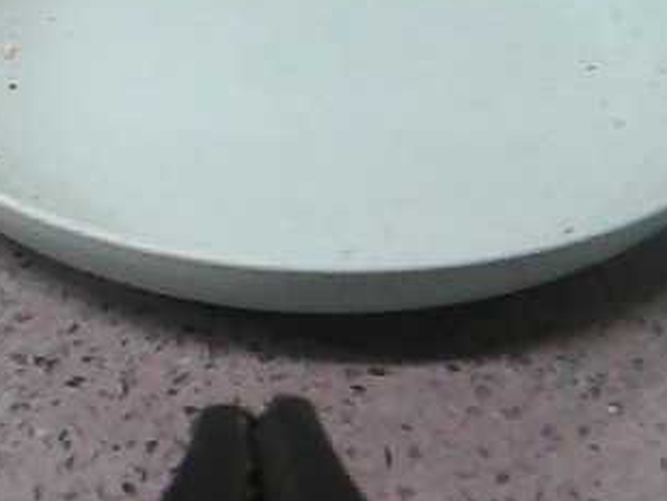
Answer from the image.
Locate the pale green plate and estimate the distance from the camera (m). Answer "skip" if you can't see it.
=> <307, 46>, 0.26 metres
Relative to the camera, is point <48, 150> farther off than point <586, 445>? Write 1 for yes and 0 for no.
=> 1
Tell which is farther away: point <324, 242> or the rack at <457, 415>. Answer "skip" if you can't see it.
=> skip
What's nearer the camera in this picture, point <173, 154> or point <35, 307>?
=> Point <35, 307>
